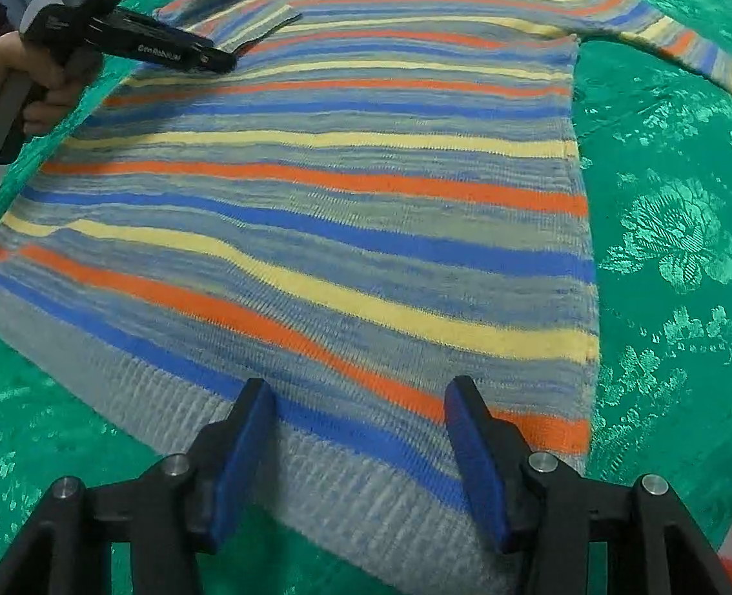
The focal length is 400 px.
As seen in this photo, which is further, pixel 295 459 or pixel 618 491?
pixel 295 459

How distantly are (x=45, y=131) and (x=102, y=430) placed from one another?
0.214 meters

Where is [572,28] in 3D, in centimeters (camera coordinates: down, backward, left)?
(-19.3, -21.4, -15.3)

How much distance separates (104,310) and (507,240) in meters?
0.178

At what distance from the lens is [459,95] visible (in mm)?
192

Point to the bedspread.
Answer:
(705, 261)

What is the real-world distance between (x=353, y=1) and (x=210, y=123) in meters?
0.185

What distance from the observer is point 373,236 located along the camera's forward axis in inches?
6.19

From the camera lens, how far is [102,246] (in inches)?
6.87

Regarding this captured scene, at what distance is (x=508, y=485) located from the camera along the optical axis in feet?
0.250

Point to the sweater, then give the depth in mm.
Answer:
[350, 177], 173 mm

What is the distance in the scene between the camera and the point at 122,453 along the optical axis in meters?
0.126

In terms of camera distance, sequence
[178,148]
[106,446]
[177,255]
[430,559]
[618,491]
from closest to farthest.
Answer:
[618,491] → [430,559] → [106,446] → [177,255] → [178,148]

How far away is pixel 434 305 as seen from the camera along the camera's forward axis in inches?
5.55

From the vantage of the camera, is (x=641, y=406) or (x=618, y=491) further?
(x=641, y=406)

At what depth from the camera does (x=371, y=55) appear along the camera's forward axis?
22.3 cm

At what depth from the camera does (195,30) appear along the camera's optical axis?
292mm

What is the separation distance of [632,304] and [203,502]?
15.3 cm

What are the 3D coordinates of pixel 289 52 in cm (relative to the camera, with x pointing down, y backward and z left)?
(-17.4, -24.3, 5.3)
